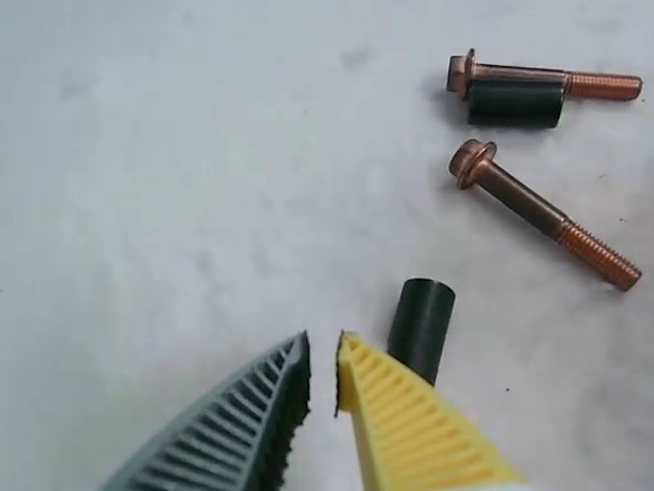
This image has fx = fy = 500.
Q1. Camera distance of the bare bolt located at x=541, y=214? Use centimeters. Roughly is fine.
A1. The bare bolt located at x=541, y=214 sits about 17cm away.

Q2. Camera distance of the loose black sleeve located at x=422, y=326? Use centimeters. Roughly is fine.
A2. The loose black sleeve located at x=422, y=326 sits about 16cm away.

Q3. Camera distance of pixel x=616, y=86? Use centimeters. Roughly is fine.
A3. Pixel x=616, y=86 sits about 19cm away.

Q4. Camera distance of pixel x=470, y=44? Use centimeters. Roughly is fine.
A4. Pixel x=470, y=44 sits about 23cm away.

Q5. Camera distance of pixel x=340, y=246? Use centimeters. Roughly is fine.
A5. Pixel x=340, y=246 sits about 19cm away.

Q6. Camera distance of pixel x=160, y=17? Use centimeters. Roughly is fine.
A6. Pixel x=160, y=17 sits about 28cm away.

